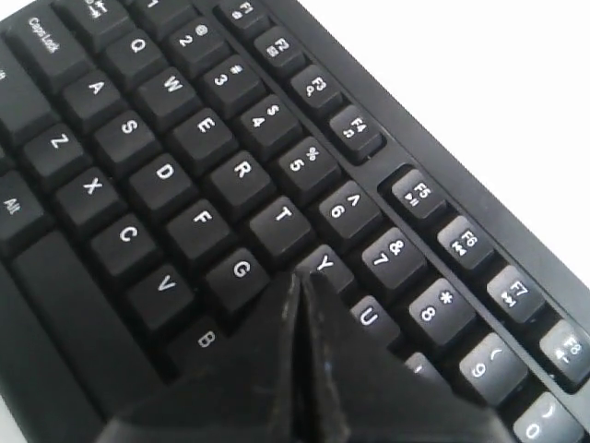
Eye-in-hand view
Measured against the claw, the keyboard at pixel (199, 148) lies left.
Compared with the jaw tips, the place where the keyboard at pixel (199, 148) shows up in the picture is higher.
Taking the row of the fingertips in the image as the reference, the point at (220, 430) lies below it.
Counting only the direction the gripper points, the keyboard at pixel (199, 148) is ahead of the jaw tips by 3.7 centimetres.
